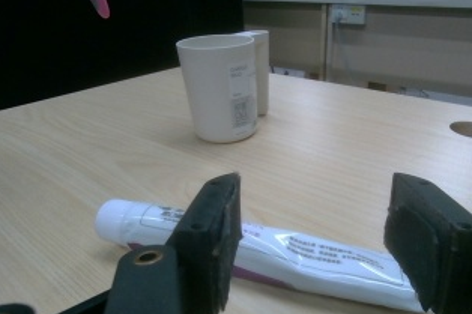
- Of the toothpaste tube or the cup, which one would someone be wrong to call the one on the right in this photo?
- The cup
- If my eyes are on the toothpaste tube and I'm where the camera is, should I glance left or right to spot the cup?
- Left
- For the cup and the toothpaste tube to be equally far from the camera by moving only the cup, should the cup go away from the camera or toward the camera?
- Toward the camera
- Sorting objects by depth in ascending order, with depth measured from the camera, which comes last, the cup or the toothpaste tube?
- The cup
